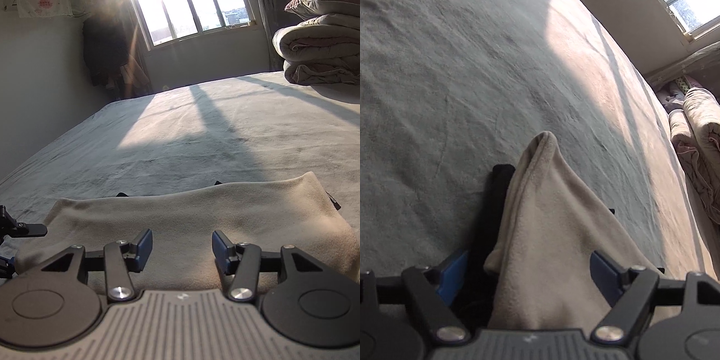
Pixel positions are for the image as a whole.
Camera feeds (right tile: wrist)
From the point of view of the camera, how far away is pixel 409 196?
13.6 cm

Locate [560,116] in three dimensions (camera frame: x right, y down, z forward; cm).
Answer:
(2.5, -7.7, 32.1)

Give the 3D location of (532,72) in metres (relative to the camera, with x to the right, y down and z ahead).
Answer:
(-0.008, -0.135, 0.320)

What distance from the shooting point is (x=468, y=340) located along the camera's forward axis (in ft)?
0.18

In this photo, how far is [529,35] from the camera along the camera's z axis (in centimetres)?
37.6

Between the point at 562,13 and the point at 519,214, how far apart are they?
706 mm

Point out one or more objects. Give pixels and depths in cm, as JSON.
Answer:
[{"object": "bed", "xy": [389, 81], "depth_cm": 15.4}]

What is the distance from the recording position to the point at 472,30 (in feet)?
0.87

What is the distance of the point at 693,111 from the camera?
3.471 ft

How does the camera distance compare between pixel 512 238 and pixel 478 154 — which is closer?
pixel 512 238

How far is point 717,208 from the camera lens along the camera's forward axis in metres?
1.00

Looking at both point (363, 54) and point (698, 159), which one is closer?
point (363, 54)

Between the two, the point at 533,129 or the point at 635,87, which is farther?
the point at 635,87

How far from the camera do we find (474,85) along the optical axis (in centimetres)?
22.4

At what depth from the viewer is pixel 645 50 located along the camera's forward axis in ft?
6.89

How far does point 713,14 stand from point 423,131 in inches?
110.89

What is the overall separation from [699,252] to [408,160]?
73.7cm

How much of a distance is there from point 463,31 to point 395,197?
0.694 feet
